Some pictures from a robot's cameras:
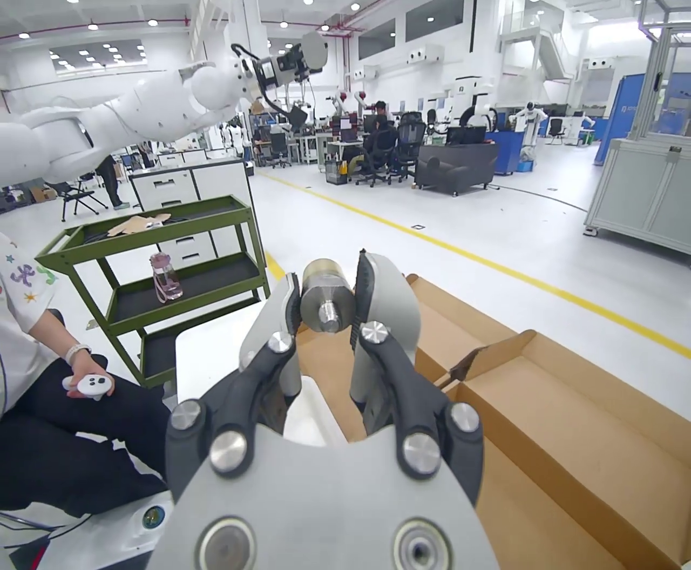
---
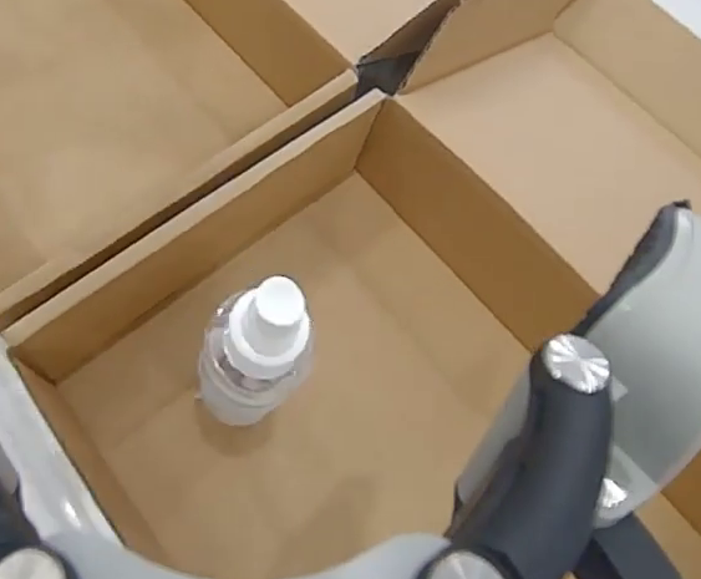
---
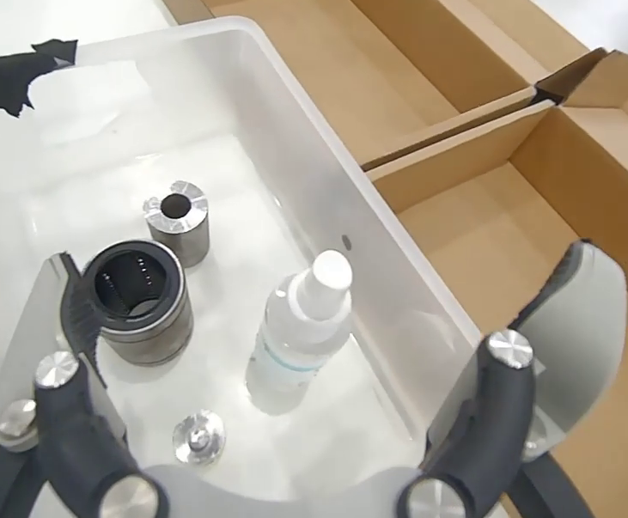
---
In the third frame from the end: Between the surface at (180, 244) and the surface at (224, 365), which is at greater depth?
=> the surface at (180, 244)
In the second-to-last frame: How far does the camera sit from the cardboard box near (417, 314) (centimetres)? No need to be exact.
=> 33 cm
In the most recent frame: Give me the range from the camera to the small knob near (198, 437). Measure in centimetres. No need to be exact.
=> 23 cm
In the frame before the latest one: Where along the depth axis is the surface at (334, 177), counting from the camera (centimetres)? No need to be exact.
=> 33 cm
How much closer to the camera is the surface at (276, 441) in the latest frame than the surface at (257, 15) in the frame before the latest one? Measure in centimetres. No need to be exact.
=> 7 cm
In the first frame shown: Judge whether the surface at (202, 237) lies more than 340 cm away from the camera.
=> no
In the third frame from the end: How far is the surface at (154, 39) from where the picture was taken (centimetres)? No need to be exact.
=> 541 cm
